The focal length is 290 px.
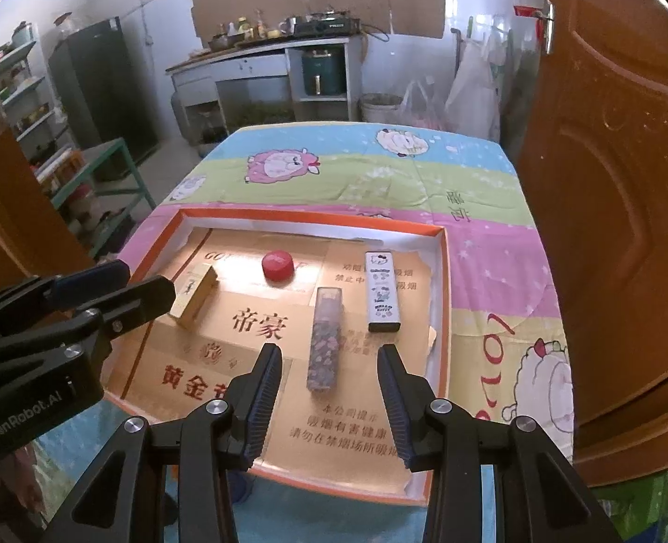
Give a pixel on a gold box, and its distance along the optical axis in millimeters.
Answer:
[195,297], 239 millimeters

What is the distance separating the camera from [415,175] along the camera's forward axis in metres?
0.373

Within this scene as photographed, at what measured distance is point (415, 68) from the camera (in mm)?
1463

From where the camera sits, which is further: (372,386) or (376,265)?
(376,265)

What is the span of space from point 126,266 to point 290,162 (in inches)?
12.61

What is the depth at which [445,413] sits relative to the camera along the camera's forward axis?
0.073m

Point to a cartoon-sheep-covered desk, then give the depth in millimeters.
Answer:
(361,176), 375 millimeters

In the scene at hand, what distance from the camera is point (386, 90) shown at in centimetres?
162.7

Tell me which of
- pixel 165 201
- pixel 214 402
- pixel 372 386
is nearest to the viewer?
pixel 214 402

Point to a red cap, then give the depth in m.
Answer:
(277, 264), 0.263 m

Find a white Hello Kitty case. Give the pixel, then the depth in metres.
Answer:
(383, 290), 0.235 metres

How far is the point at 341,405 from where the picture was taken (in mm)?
192

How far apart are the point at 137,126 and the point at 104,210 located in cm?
110.5

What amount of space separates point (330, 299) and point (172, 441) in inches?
6.62

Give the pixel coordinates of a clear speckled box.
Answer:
[324, 337]

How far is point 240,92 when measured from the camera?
1.620 meters

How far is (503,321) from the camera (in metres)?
0.224

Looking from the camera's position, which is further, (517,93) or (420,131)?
(517,93)

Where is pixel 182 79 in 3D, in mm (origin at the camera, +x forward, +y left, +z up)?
(1384, 982, 1256)

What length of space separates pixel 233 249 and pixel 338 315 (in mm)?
151

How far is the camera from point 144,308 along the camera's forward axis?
0.368ft

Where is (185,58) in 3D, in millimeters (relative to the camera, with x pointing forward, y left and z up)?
(1671, 1223, 1779)
